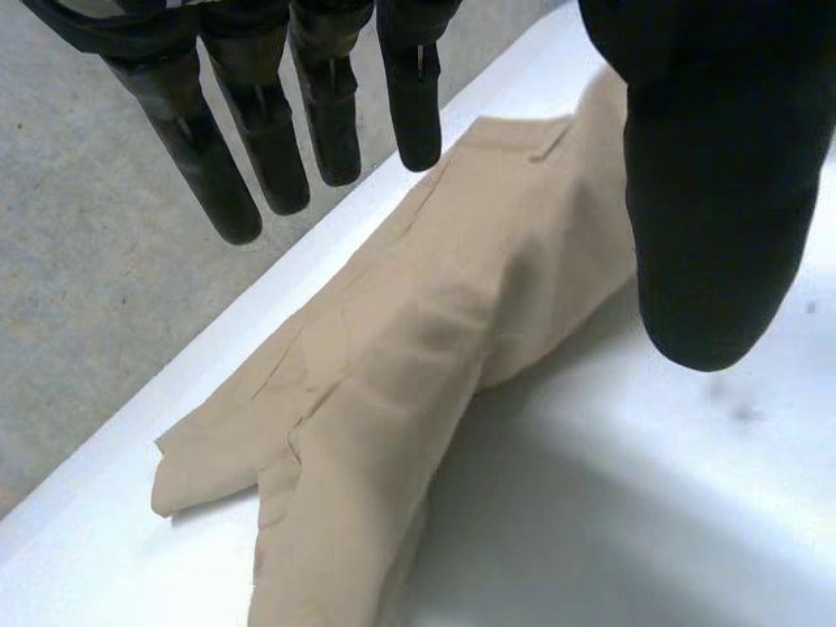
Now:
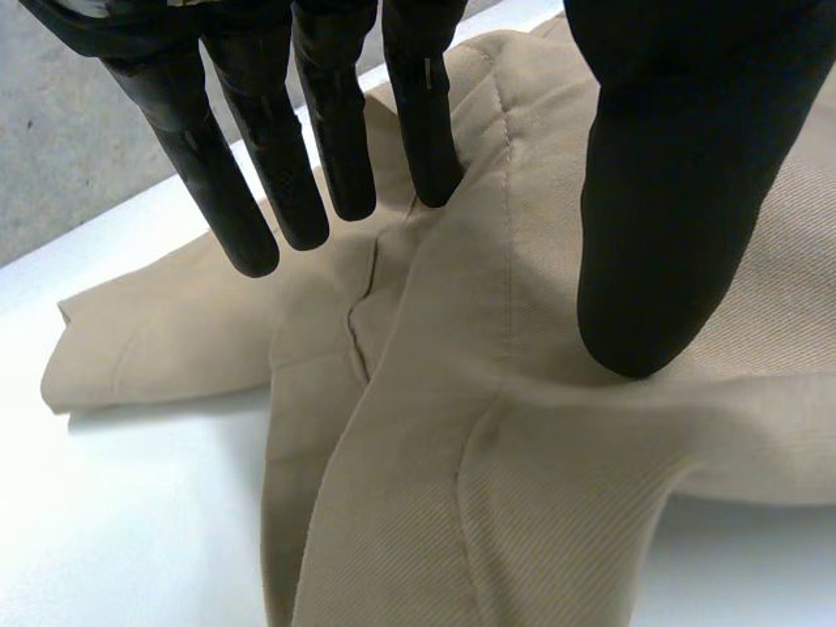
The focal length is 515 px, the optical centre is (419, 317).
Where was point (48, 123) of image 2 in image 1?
[135, 296]
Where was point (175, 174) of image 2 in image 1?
[228, 307]
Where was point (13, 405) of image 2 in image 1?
[141, 510]
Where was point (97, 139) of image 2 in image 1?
[169, 297]
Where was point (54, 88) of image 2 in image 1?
[134, 271]
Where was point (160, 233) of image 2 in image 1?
[220, 362]
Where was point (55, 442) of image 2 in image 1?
[166, 531]
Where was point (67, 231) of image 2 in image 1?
[161, 369]
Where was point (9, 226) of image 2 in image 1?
[122, 376]
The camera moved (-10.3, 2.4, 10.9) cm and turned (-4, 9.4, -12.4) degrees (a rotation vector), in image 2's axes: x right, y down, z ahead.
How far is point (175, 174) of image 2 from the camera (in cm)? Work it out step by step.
Same point in image 1: (228, 307)
Lens distortion: small
Corrected for the turn = (228, 307) rotated by (4, -9.4, 12.4) degrees = (135, 215)
Shift in y = 215 − 174 = 41 px
Pixels from centre = 215 − 317 = -102 px
Depth = (focal length × move down − pixels from centre × move ahead) / shift = (515 × 2.4 − (-102) × 10.9) / 41 = (1236 − (-1111.8)) / 41 = 2347.8 / 41 = 57.3 cm
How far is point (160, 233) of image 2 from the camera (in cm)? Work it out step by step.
Same point in image 1: (220, 362)
Lens distortion: small
Corrected for the turn = (220, 362) rotated by (4, -9.4, 12.4) degrees = (115, 271)
Shift in x = 115 − 160 = -45 px
Pixels from centre = 115 − 419 = -304 px
Depth = (focal length × move right − pixels from centre × move ahead) / shift = (515 × (-10.3) − (-304) × 10.9) / (-45) = (-5304.5 − (-3313.6)) / (-45) = -1990.9 / (-45) = 44.2 cm
